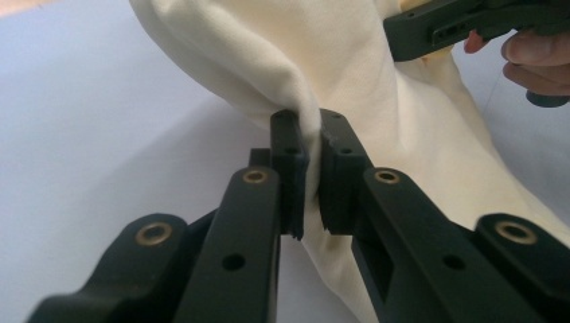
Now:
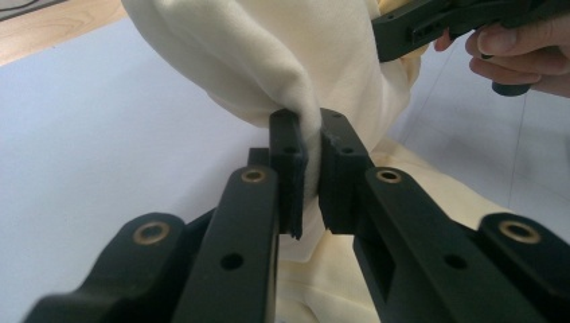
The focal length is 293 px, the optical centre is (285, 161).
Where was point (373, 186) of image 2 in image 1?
on the gripper
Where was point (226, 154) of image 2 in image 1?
hidden
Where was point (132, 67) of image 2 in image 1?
[144, 47]
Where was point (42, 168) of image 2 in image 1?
[25, 181]
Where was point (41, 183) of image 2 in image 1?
[23, 202]
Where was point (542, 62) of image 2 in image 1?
out of view
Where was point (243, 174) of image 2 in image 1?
on the gripper
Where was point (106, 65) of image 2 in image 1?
[111, 40]
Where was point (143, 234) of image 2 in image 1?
on the gripper
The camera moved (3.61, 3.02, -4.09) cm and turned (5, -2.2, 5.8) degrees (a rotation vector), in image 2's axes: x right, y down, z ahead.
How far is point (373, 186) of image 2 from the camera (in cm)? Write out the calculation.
Match in image 1: it moves with the camera, so can't triangulate
Depth by eye ≈ 7.2 cm
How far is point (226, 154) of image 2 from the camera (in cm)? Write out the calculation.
Match in image 1: hidden, so can't triangulate
Depth by eye ≈ 21.7 cm
